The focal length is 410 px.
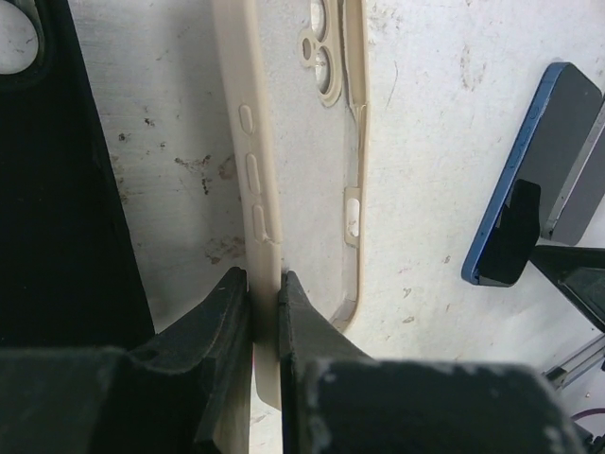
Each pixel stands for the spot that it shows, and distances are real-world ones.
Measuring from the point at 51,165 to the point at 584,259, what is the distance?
33.4 centimetres

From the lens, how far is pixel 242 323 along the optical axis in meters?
0.104

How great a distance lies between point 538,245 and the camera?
1.040 ft

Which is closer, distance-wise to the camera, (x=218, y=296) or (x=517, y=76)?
(x=218, y=296)

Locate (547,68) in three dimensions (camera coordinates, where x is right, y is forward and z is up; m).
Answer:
(0.147, 0.253, 0.095)

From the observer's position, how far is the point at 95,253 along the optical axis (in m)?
0.123

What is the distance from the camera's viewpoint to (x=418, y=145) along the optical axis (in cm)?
20.4

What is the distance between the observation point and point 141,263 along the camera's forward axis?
13.6cm

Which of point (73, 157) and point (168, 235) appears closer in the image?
point (73, 157)

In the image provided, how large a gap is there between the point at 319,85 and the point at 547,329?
41.1 centimetres

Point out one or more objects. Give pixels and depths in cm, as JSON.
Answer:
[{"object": "beige phone case", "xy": [302, 123], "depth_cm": 15.4}]

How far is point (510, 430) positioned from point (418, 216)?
201 millimetres

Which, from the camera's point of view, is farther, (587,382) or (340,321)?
(587,382)

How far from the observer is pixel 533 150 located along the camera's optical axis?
10.27 inches

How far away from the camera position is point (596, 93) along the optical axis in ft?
0.926

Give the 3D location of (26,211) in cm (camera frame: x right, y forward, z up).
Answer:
(-7.6, 10.8, 0.4)

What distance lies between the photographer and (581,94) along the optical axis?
10.69 inches

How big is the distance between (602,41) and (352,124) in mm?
227
